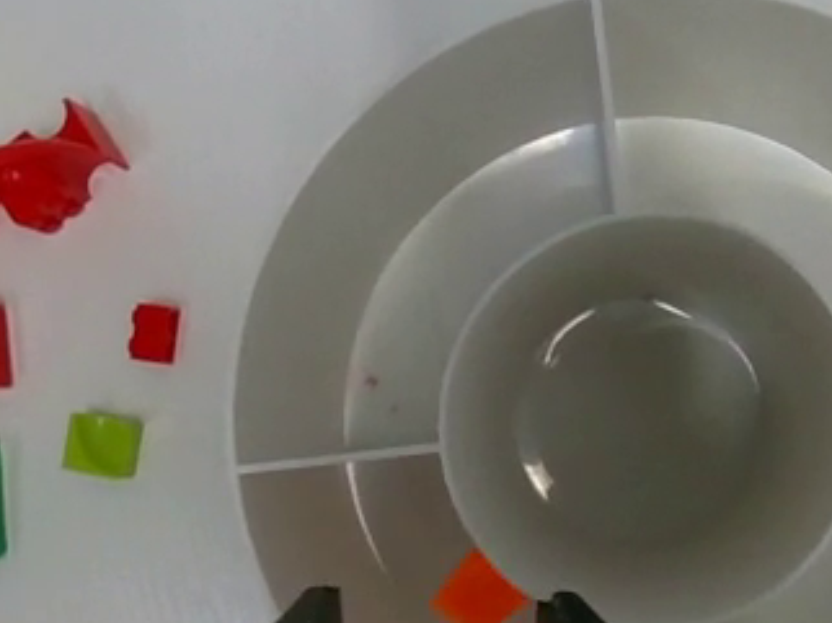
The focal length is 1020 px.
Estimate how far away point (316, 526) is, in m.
0.200
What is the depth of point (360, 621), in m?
0.204
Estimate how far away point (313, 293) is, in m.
0.203
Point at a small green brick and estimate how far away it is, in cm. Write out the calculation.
Pixel: (104, 443)
Edges: (68, 438), (137, 450)
Size in the image = sqrt((137 - 68)^2 + (450 - 438)^2) = 70 px
Physical size ≈ 1.9 cm
Distance = focal length * physical size / size in the image = 1020 * 1.9 / 70 = 27.7 cm
